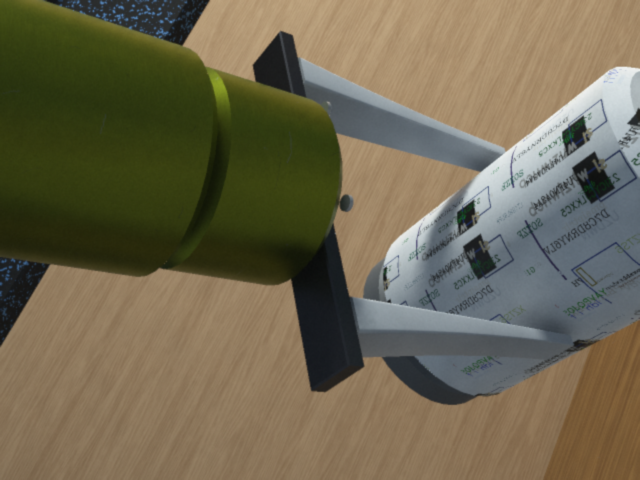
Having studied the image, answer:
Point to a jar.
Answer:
[530, 244]

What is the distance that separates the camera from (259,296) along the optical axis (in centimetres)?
141.3

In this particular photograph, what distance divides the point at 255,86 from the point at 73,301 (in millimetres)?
1284

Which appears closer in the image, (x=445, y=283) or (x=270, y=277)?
(x=270, y=277)

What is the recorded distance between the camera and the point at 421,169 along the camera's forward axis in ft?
4.84

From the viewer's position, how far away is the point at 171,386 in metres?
1.37

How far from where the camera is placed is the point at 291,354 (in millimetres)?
1371

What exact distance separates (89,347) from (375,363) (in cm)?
48.3

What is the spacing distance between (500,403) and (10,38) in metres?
1.22

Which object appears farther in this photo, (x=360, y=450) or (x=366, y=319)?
(x=360, y=450)

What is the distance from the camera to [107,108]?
0.19 m

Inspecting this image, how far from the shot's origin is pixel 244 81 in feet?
0.76

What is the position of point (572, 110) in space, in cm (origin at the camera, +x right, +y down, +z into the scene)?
(8.6, -4.4, 28.3)

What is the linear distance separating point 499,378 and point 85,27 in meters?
0.21

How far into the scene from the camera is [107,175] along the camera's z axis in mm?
192

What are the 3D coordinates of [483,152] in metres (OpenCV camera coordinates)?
(0.065, -0.035, 0.329)

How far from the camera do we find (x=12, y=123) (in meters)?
0.18

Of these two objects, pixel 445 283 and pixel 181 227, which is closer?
pixel 181 227
